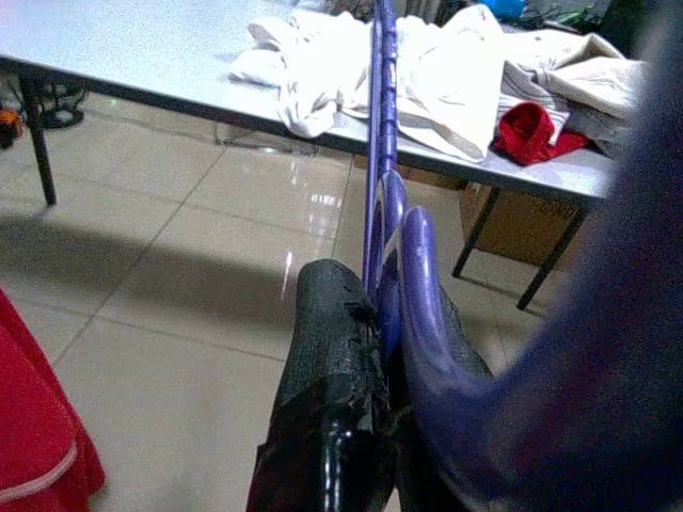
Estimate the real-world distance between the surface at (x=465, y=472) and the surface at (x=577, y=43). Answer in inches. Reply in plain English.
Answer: About 29.7 inches apart.
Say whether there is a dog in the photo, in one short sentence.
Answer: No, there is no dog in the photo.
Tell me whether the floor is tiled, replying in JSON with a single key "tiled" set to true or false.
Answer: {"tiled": true}
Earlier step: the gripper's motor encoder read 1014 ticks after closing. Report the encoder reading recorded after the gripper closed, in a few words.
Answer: 1014 ticks
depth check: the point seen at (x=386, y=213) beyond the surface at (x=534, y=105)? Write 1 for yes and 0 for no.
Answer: 0
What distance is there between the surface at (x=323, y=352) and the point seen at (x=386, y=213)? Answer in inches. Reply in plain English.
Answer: Somewhere around 1.8 inches.
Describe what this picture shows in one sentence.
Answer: A black gripper holds a glossy purple plastic object that looks like a clothes hanger, in front of a white table with a pile of mostly white fabric on it.
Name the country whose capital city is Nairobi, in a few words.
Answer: Kenya
